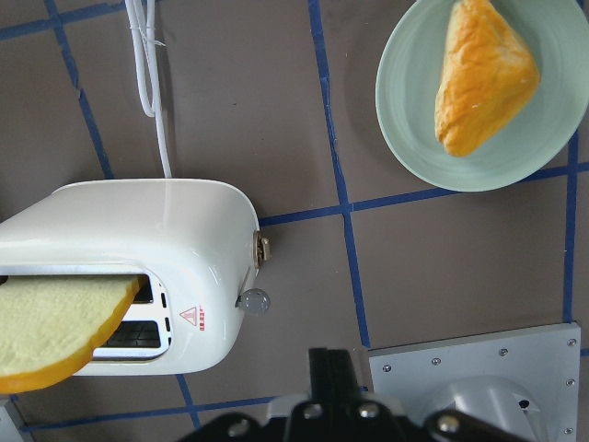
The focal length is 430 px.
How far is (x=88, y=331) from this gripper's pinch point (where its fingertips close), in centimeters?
19.7

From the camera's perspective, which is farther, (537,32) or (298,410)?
(537,32)

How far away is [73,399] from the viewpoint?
1.896ft

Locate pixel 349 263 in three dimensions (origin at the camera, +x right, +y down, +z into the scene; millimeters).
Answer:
(60, 49, 488)

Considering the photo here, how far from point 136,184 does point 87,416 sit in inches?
14.31

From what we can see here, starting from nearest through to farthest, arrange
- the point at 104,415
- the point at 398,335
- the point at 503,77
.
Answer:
the point at 503,77
the point at 398,335
the point at 104,415

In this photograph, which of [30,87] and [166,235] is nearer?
[166,235]

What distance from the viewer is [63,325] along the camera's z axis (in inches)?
11.39

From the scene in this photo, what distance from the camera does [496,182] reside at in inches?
16.77

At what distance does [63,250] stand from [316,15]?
0.973 feet

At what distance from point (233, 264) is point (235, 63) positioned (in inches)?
7.82

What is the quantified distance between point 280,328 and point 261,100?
0.882 ft

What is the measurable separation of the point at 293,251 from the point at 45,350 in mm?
271

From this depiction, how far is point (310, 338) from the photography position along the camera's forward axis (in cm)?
52.6

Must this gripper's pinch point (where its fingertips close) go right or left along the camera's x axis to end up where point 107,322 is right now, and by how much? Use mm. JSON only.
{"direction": "left", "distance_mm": 143}

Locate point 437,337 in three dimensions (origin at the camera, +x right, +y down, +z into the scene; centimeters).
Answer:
(17.1, 14.1, 51.9)

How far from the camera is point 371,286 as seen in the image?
1.631 ft

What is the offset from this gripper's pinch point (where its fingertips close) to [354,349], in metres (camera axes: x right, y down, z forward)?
(0.060, 0.101, 0.369)

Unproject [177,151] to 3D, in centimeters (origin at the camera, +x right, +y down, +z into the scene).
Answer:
(-12.5, -7.3, 45.0)

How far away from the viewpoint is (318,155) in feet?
1.458

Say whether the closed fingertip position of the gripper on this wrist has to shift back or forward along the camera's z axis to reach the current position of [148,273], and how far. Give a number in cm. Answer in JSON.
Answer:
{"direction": "forward", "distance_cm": 16.0}

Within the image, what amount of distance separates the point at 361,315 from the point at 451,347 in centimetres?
11.5

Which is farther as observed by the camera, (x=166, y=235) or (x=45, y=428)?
(x=45, y=428)

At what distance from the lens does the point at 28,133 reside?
451 millimetres

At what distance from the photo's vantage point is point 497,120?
0.391 m

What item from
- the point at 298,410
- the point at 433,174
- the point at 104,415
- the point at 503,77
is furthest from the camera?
the point at 104,415

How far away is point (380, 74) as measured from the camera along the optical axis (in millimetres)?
395
